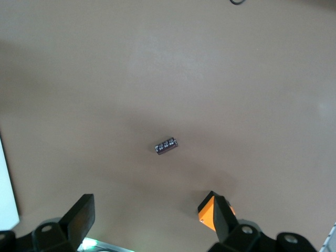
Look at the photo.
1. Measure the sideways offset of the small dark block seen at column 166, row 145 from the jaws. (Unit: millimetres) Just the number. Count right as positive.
+7
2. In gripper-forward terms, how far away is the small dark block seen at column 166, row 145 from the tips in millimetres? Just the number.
416
